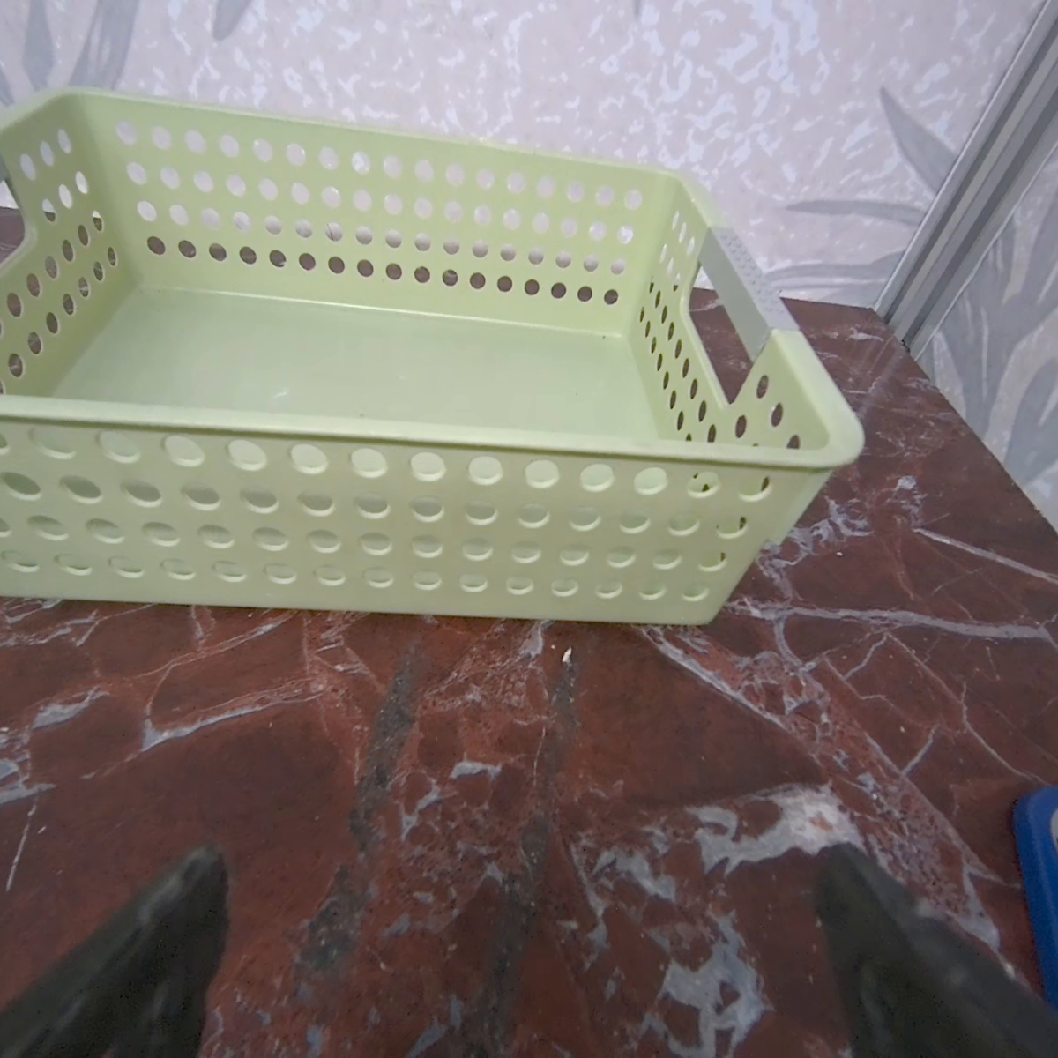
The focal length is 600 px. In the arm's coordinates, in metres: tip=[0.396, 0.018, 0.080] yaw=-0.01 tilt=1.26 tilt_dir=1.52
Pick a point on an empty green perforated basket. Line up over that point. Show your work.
Empty green perforated basket: pixel (240, 512)
Where the gripper would land: (476, 981)
Gap right in the picture ≈ -0.072 m
Gap up in the picture ≈ 0.089 m
Picture right, in the arm's axes = (cos(yaw), sin(yaw)) = (cos(-0.01), sin(-0.01)) = (1.000, -0.010)
Picture up, in the arm's axes = (-sin(yaw), cos(yaw)) = (0.010, 1.000)
Move = gap right * picture right + gap up * picture up = -0.072 * (1.000, -0.010) + 0.089 * (0.010, 1.000) = (-0.071, 0.090) m
Goal = tip + move = (0.396, 0.018) + (-0.071, 0.090) = (0.325, 0.108) m
Distance to move = sqrt((-0.071)^2 + 0.090^2) = 0.115 m
Lined up before the move (within 0.02 m)? 0.115 >= 0.02, so no
